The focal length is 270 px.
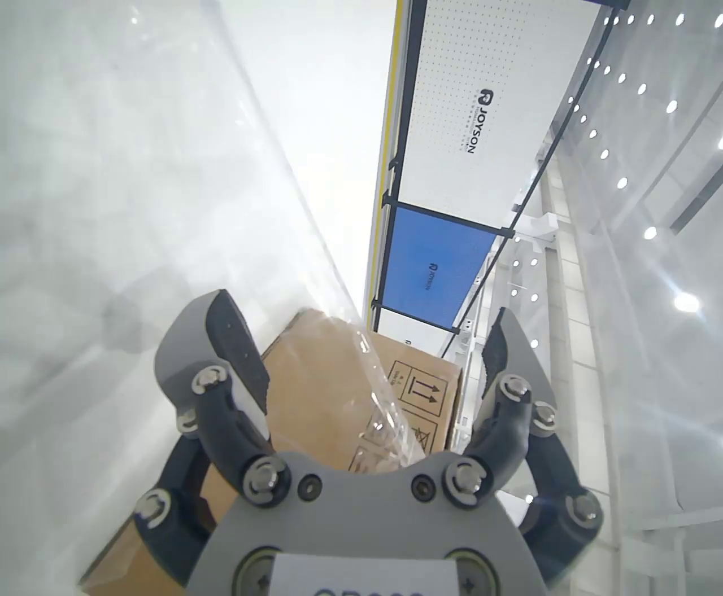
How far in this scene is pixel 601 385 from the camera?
6.444m

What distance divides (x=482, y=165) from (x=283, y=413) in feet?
7.261

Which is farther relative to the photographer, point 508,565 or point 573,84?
point 573,84

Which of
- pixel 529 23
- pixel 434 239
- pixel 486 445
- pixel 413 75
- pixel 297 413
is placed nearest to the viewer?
pixel 486 445

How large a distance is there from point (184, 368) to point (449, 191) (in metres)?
2.371

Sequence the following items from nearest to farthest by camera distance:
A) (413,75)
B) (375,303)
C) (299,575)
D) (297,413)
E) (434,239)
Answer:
1. (299,575)
2. (297,413)
3. (413,75)
4. (434,239)
5. (375,303)

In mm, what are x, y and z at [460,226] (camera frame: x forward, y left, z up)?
(2330, -802, 625)

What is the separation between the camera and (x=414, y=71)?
169.3cm

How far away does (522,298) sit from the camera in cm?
775.0

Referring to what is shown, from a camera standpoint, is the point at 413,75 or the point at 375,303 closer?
the point at 413,75

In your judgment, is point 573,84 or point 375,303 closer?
point 573,84

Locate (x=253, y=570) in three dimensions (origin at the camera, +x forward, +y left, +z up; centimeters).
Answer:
(5.2, 2.4, -5.6)

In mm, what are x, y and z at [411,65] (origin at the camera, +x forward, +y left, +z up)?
(1673, -277, 1505)

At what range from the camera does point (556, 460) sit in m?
0.072

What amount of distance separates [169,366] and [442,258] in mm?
2701

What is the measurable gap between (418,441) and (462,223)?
2.376m

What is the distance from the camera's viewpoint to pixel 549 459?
73 mm

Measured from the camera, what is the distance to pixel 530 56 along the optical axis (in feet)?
4.607

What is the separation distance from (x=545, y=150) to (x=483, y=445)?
2356mm

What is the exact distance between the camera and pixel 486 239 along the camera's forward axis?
2.327 m

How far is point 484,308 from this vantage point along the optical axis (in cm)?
774.9

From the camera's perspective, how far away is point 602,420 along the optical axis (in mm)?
6171

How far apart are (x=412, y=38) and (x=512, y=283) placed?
7.584m
